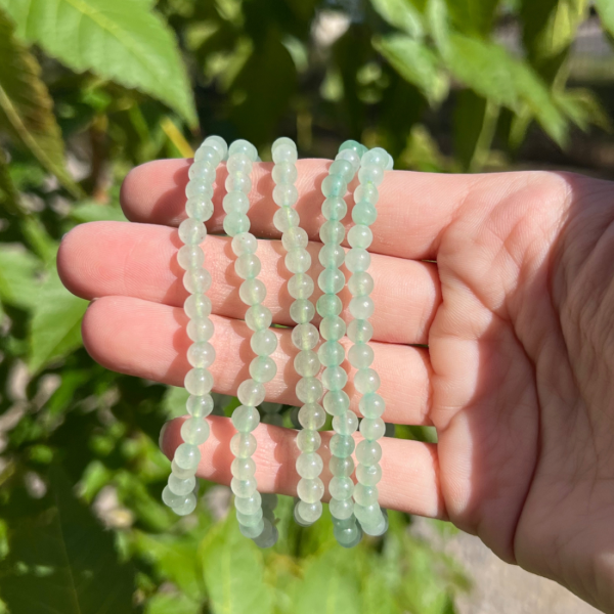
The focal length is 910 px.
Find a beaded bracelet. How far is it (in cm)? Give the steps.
Position in the image: (257, 342)
Edge pixels: (242, 139), (260, 544)
Apparent span = √((260 − 242)² + (544 − 139)²) = 405 px
True span ≈ 8.8 cm
Depth = focal length × true span / apparent span = 910 × 8.8 / 405 = 19.8 cm
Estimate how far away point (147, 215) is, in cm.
21.2
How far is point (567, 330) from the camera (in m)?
0.196
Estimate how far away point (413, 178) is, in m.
0.214
